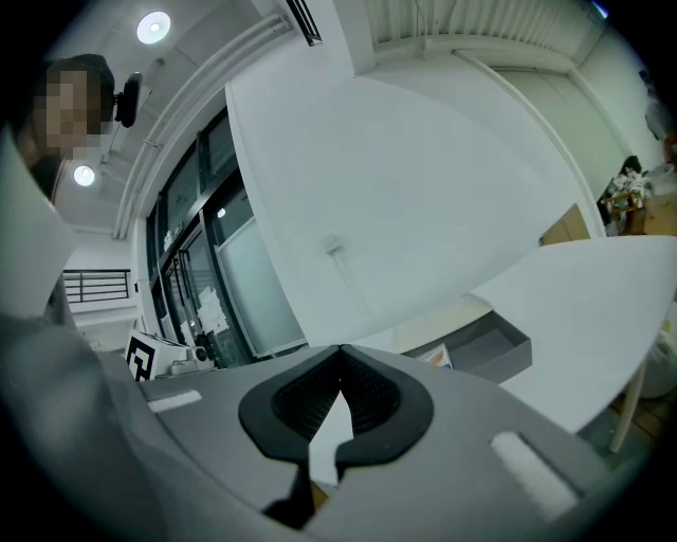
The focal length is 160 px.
Please tell me the depth of the package at (x=441, y=360) as seen from the camera. Report lengths in millimeters. Number only. Answer: 242
Depth-wise, the point at (x=309, y=233) or the point at (x=443, y=330): which comes first? Answer: point at (x=443, y=330)
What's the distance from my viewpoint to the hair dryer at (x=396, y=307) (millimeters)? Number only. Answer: Not in frame.
Please report the distance between the lens and the point at (x=346, y=161). Report lengths in millimeters. Number only. Answer: 806
